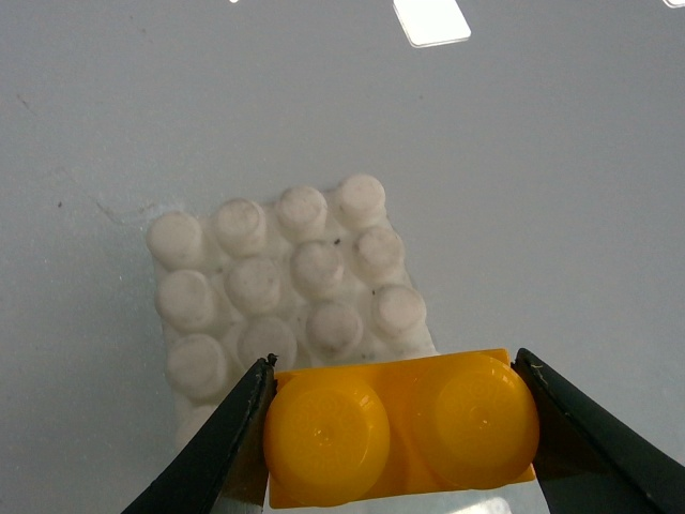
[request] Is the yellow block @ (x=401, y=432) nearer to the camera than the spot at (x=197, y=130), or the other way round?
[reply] yellow block @ (x=401, y=432)
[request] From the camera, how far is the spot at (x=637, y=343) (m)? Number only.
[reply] 0.228
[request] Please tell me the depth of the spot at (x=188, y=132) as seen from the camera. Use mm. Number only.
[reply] 258
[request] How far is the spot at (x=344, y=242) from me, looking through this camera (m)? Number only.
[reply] 0.212
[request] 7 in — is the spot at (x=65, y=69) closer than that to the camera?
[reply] No.
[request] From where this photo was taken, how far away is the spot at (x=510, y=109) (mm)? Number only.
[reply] 282
